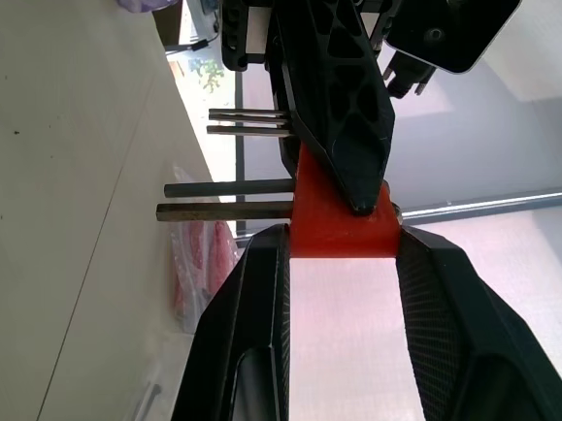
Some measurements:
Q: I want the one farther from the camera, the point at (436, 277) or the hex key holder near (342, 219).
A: hex key holder near (342, 219)
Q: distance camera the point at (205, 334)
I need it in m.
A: 0.064
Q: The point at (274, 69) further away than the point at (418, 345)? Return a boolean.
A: true
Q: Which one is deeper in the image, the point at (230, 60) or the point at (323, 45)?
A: point at (230, 60)
